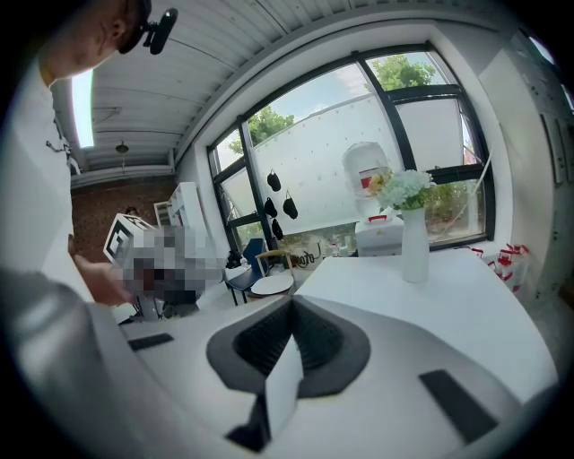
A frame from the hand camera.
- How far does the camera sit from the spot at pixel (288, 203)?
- 159 centimeters
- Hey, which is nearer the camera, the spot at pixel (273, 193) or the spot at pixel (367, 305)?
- the spot at pixel (367, 305)
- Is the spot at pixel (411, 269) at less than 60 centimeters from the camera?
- yes
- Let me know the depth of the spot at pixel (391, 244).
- 65 centimeters
